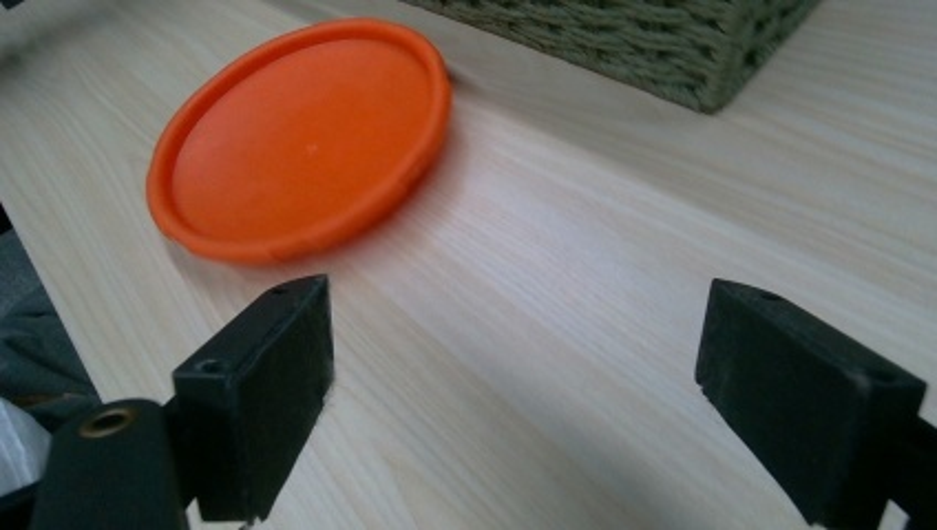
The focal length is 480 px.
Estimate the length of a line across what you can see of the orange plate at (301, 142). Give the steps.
Physical size ≈ 14.4 cm
Opposite edges: (153, 217), (446, 71)
Size in pixels = √((446 - 153)² + (217 - 71)²) = 327 px
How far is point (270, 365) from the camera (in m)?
0.070
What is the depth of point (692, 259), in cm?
16.6
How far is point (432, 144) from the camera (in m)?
0.197
